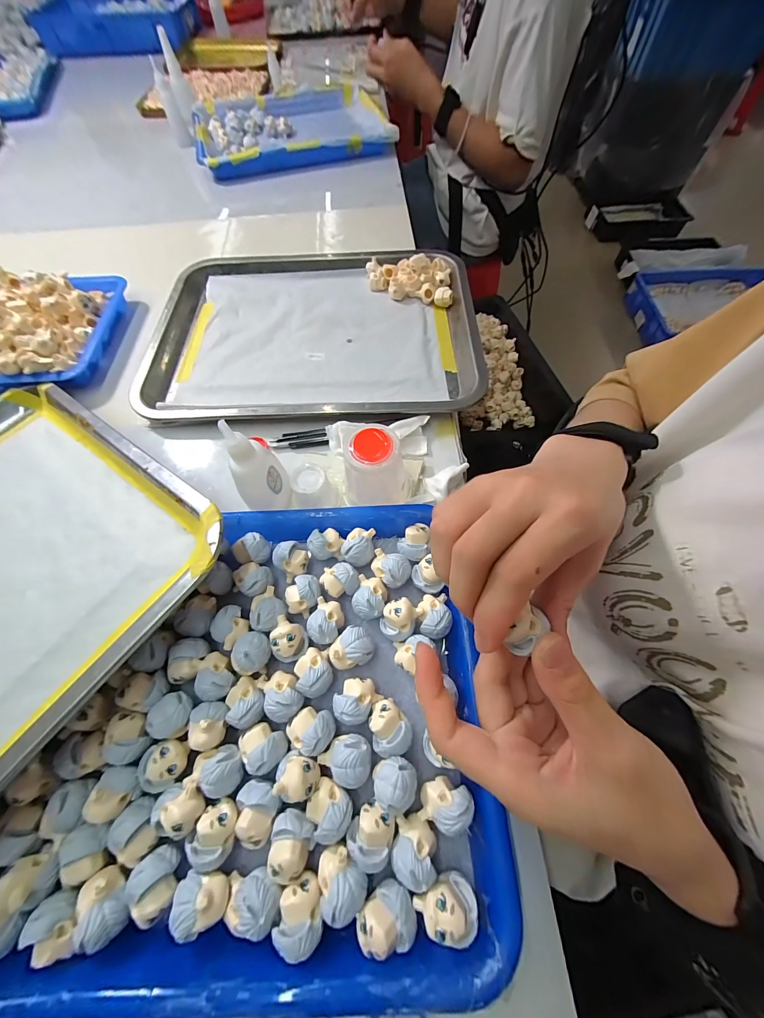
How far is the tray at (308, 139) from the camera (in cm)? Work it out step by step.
Edge pixels: (195, 154), (397, 128)
True span ≈ 37.7 cm
Apparent span = √((397 - 195)² + (154 - 128)²) = 204 px
Focal length ≈ 330 px
Depth = focal length · true span / apparent span = 330 · 37.7 / 204 = 61.0 cm
